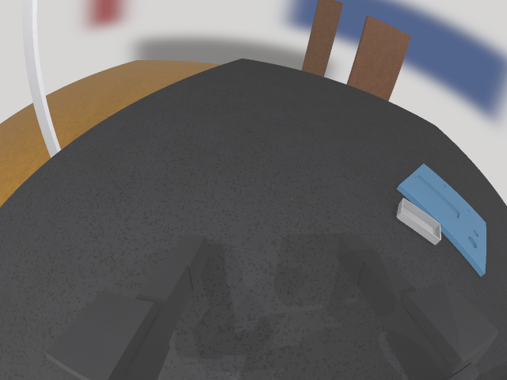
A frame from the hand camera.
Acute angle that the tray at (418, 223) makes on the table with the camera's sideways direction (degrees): 39 degrees
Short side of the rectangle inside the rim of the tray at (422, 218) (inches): 1.2 inches
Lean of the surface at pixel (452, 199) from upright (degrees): 89 degrees
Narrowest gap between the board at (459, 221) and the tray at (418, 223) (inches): 0.3 inches
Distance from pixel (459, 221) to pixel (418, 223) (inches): 4.8 inches
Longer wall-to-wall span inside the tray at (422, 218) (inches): 2.4 inches
